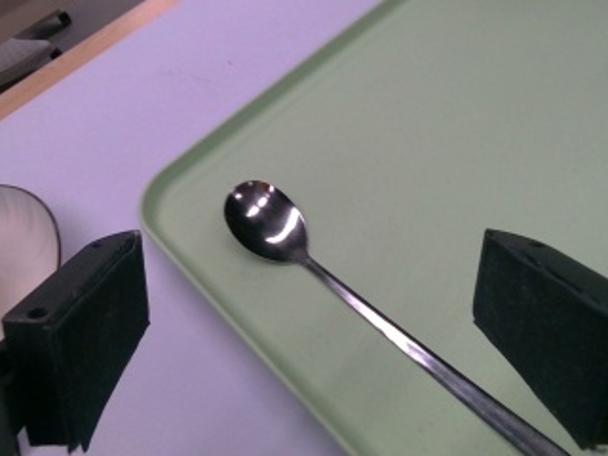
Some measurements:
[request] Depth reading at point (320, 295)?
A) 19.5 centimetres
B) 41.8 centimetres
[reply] A
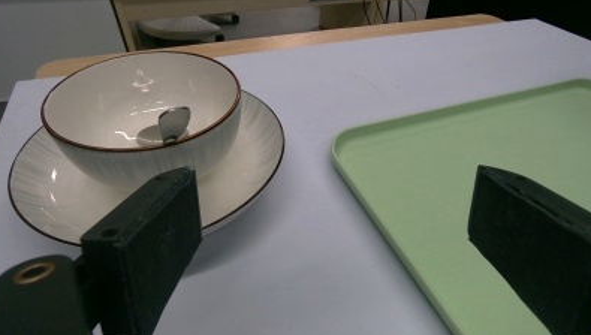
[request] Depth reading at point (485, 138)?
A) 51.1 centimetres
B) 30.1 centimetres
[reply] B
